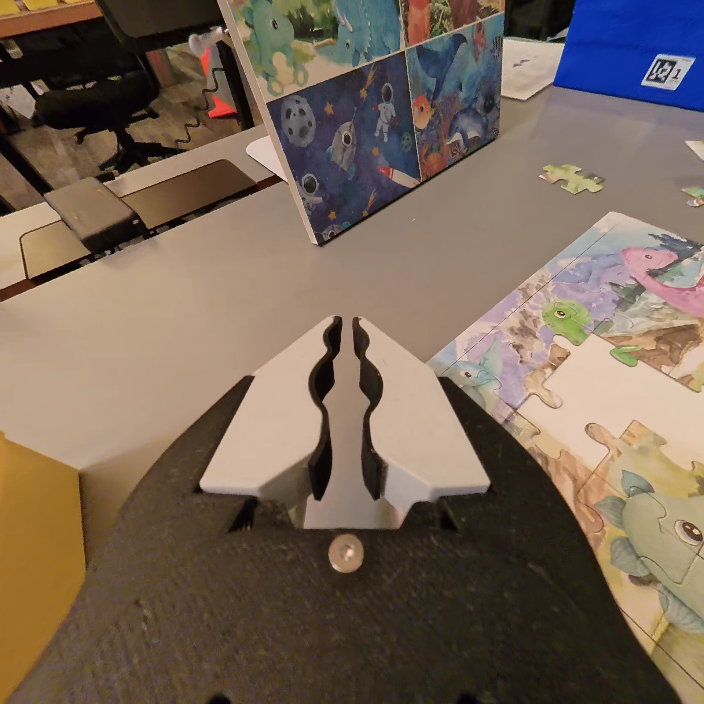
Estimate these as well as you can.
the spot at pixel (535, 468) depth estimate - 69 millimeters
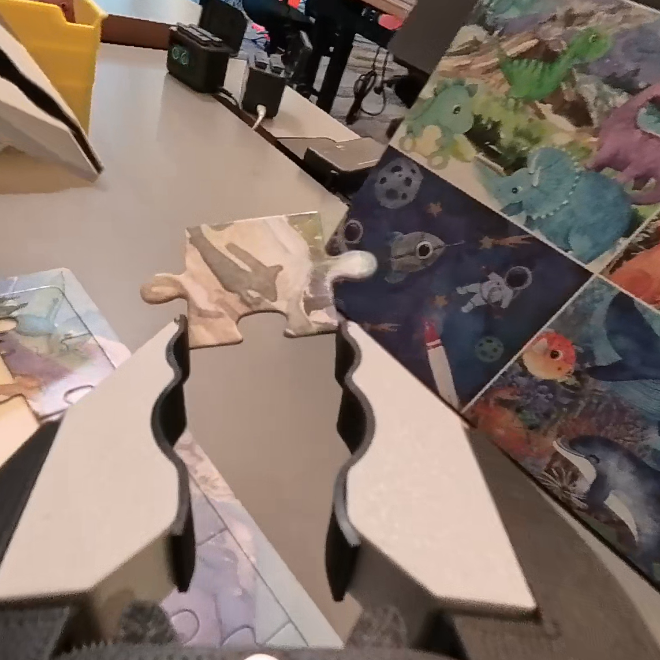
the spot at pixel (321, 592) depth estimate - 193 millimeters
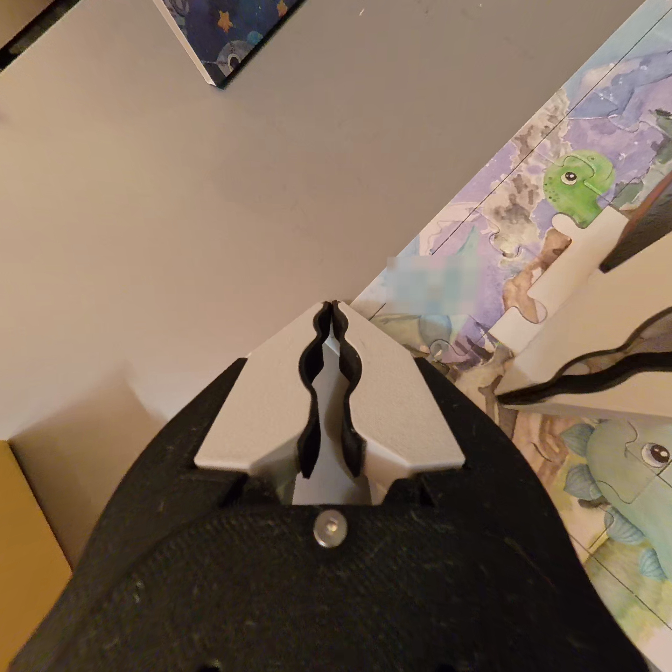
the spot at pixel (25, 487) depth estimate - 153 millimeters
